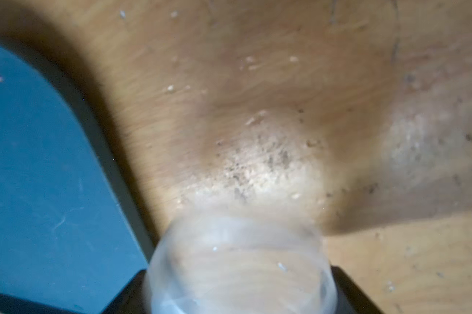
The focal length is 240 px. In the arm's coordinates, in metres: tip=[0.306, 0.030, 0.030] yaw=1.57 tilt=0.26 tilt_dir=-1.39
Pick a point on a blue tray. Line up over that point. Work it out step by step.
Blue tray: pixel (10, 216)
Where the gripper would land: (248, 232)
Error right in the picture ≈ -0.162 m
Error up in the picture ≈ -0.029 m (measured in the arm's xy plane; from this camera angle, the point appears above the landing spot)
Picture right, in the arm's axes = (cos(yaw), sin(yaw)) = (cos(1.57), sin(1.57)) = (0.001, 1.000)
Picture up, in the arm's axes = (-sin(yaw), cos(yaw)) = (-1.000, 0.001)
Move = error right × picture right + error up × picture up = -0.162 × (0.001, 1.000) + (-0.029) × (-1.000, 0.001) = (0.029, -0.162) m
Target = tip + move = (0.306, 0.030) + (0.029, -0.162) = (0.335, -0.132) m
Length of the move = √(0.029² + (-0.162)²) = 0.165 m
Already lined up (within 0.02 m)? 0.165 ≥ 0.02, so no
